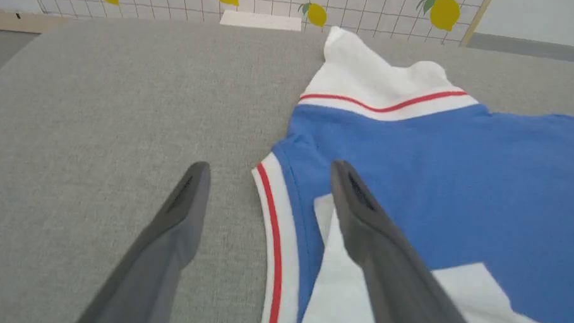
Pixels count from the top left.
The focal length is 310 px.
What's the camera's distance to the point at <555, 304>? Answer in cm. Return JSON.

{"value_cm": 19.4}

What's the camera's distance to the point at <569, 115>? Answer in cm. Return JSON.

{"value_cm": 31.3}

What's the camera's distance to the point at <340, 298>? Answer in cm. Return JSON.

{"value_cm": 17.3}

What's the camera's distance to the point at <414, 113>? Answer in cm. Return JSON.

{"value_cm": 27.4}

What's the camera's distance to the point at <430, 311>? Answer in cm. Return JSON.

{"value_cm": 6.1}

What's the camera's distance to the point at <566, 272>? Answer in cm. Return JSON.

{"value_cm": 20.8}

